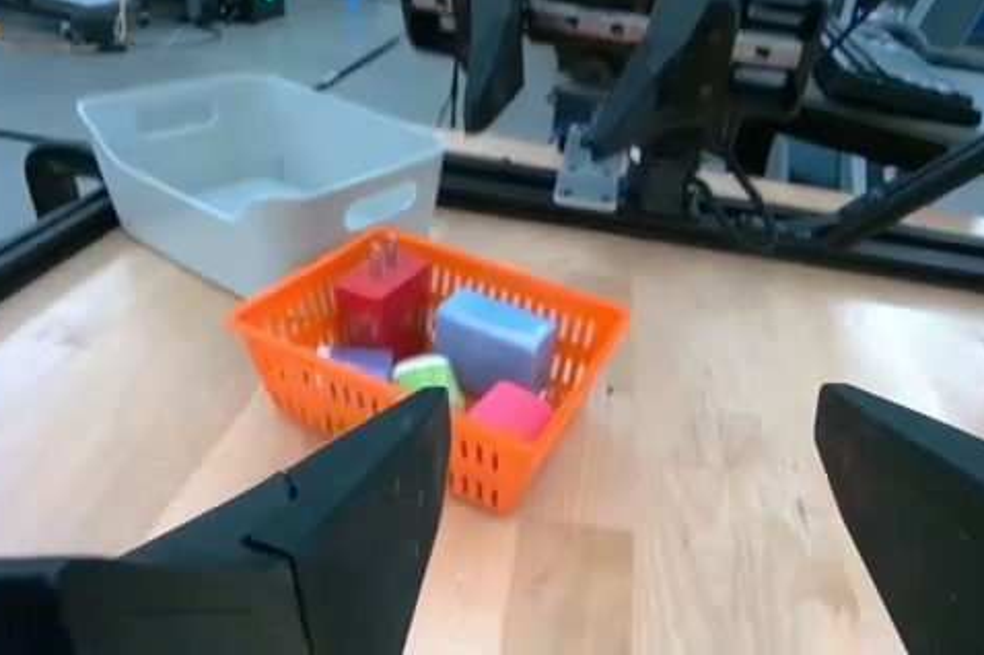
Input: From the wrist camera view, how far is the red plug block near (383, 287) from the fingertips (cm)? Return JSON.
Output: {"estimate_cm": 23.4}
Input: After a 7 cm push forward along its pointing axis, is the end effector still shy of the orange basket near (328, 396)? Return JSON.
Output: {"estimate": true}
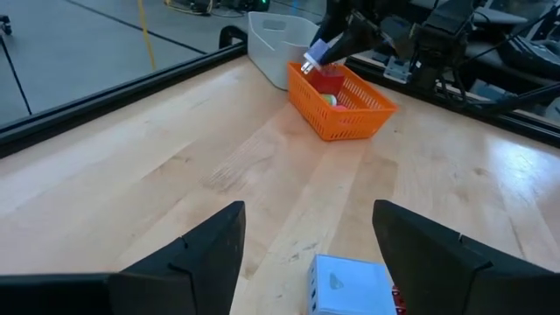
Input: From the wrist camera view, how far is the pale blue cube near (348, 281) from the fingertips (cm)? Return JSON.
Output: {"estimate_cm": 12.1}
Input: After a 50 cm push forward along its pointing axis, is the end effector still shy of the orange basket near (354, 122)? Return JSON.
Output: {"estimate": false}
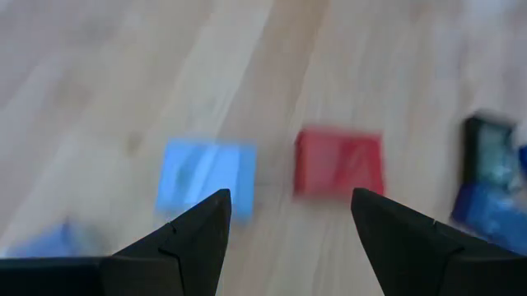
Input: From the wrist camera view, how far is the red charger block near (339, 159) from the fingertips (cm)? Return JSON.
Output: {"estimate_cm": 7.4}
